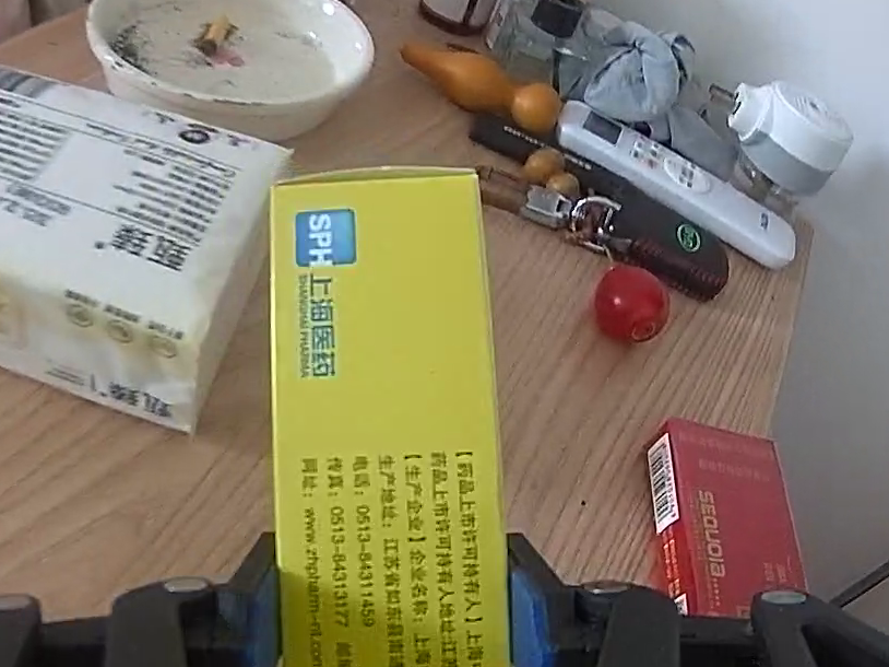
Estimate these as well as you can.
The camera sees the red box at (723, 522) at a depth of 25.7 cm.
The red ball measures 3.1 cm across.
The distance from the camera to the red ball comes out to 31.8 cm.
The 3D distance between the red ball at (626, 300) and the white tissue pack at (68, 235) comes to 21.4 cm.
